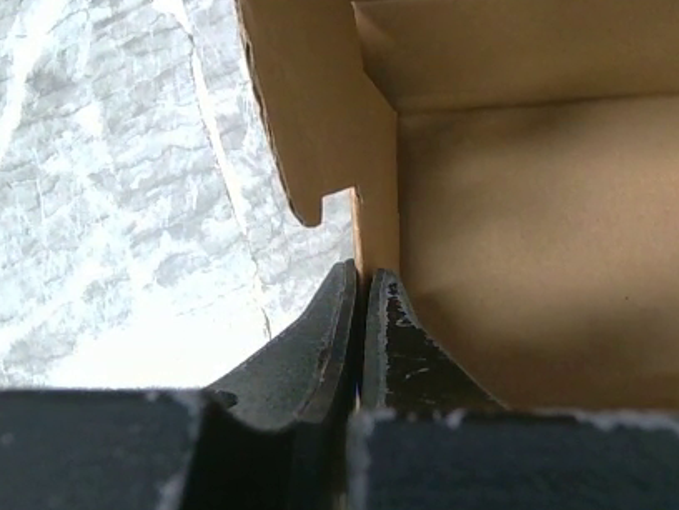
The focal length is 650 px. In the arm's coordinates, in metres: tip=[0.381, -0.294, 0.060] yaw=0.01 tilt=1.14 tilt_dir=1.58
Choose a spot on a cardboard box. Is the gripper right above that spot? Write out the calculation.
Cardboard box: at (604, 50)
Where the gripper would land: (380, 304)
Offset right in the picture ≈ 0.058 m
Offset up in the picture ≈ 0.058 m
Picture right, in the arm's axes = (cos(yaw), sin(yaw)) = (cos(0.01), sin(0.01)) = (1.000, 0.010)
Picture up, in the arm's axes = (-sin(yaw), cos(yaw)) = (-0.010, 1.000)
Move = offset right × picture right + offset up × picture up = 0.058 × (1.000, 0.010) + 0.058 × (-0.010, 1.000) = (0.057, 0.059) m
Goal = tip + move = (0.381, -0.294) + (0.057, 0.059) = (0.438, -0.235) m
Distance to move = √(0.057² + 0.059²) = 0.082 m
Lined up (within 0.02 m)? 0.082 ≥ 0.02, so no
